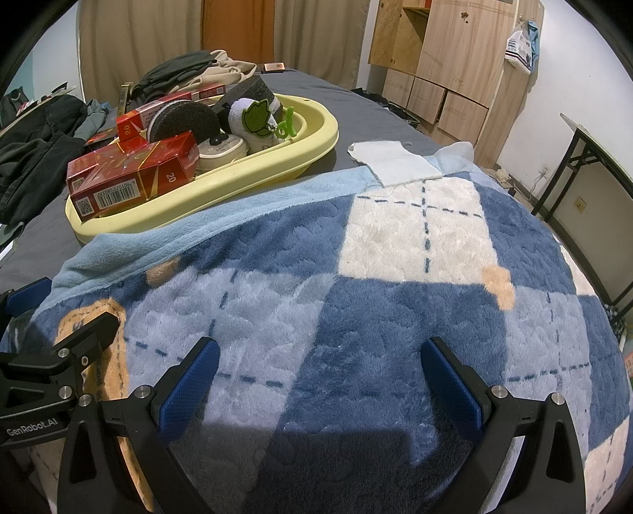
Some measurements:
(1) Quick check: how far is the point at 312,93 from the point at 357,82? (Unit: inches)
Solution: 78.2
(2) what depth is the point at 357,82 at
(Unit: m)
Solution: 1.858
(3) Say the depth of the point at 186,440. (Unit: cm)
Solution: 7.6
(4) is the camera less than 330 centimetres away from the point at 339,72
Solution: yes
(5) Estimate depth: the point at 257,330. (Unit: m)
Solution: 0.114
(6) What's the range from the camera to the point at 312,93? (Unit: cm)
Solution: 40.1
